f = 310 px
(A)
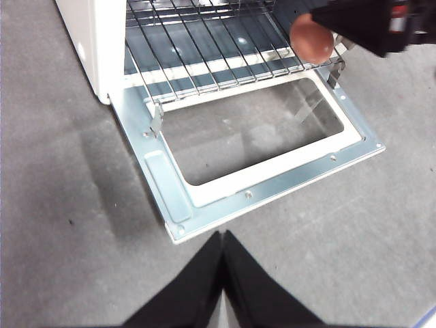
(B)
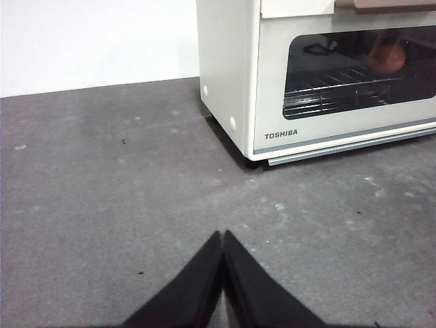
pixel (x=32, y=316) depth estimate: 226 millimetres
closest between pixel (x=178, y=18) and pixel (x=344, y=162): pixel (x=344, y=162)
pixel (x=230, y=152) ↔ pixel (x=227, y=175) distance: 59 millimetres
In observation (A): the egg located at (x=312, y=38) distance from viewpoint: 316 millimetres
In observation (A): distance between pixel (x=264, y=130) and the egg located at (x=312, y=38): 127 millimetres
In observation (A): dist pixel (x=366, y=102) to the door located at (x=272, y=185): 266 millimetres
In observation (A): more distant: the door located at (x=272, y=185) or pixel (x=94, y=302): the door located at (x=272, y=185)
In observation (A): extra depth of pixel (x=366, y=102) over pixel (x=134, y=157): 162 millimetres
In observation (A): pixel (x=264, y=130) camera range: 404 millimetres
